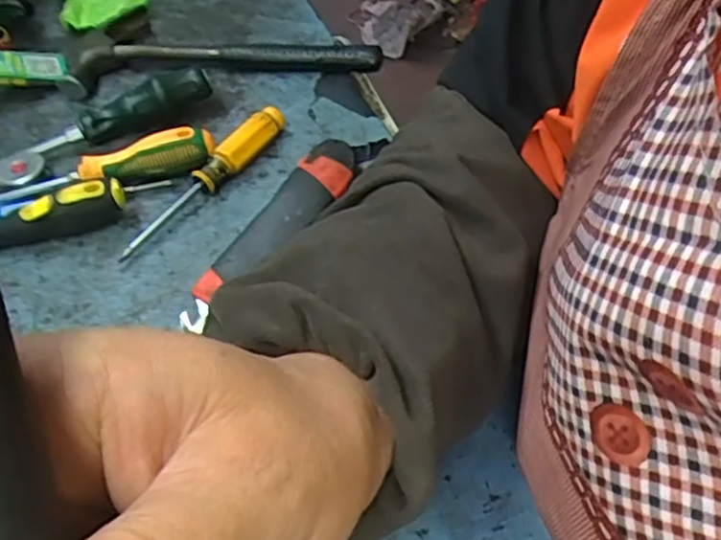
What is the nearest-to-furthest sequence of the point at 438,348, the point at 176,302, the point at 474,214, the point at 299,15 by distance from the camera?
the point at 438,348
the point at 474,214
the point at 176,302
the point at 299,15

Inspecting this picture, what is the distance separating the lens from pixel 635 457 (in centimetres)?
18.0

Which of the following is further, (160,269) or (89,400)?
(160,269)

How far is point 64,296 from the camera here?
421 millimetres

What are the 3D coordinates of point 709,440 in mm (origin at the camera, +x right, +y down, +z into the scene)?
(81, 40, 162)

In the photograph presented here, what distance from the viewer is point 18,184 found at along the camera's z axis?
47.5 cm

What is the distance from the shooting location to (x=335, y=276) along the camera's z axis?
9.36 inches

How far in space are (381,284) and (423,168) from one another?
0.086m

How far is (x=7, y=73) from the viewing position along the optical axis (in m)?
0.559

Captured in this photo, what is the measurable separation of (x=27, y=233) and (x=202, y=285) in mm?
134

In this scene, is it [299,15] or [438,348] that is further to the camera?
[299,15]

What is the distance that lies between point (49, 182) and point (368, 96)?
0.840 ft

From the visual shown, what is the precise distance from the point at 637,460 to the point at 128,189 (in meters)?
0.383

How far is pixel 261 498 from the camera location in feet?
0.491

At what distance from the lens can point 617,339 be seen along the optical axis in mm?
167

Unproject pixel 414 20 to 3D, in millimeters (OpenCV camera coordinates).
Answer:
(169, -780, 2176)

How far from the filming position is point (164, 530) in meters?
0.134

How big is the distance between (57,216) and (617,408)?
0.370 metres

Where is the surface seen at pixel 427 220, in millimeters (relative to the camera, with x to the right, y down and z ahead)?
(26, -19, 275)

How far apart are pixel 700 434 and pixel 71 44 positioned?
24.21 inches

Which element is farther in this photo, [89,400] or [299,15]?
[299,15]

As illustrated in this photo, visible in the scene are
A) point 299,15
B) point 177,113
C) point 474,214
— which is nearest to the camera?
point 474,214

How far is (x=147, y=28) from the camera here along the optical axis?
64.9 centimetres
